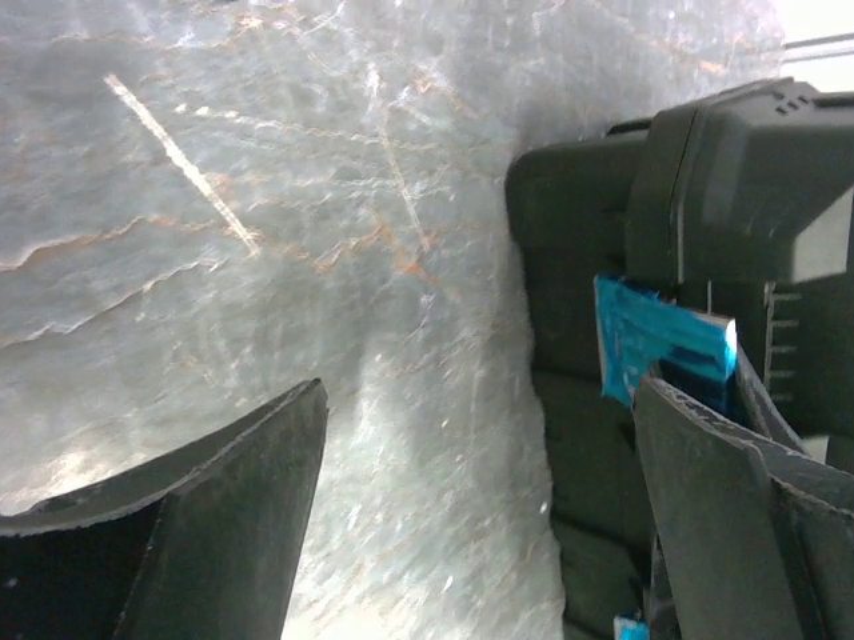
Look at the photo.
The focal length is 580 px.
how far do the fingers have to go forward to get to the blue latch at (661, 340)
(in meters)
0.072 m

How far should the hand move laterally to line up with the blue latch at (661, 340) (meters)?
right: 0.077 m

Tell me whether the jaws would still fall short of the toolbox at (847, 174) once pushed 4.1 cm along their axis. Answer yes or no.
yes

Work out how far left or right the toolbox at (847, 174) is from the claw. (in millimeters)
right: 136 mm

